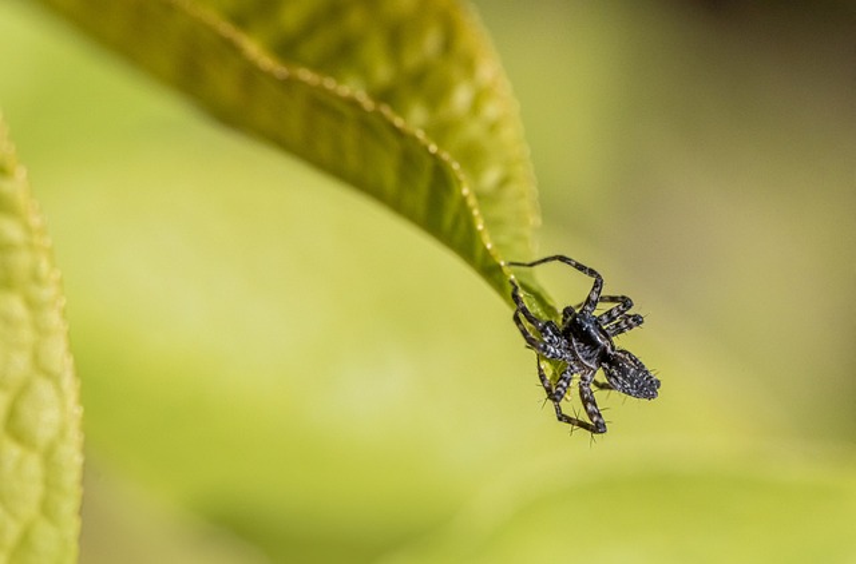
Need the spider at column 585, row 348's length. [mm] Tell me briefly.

Judging from the image, the spider at column 585, row 348 is about 12 millimetres long.

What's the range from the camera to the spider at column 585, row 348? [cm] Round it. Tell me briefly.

The distance from the camera to the spider at column 585, row 348 is 11 centimetres.

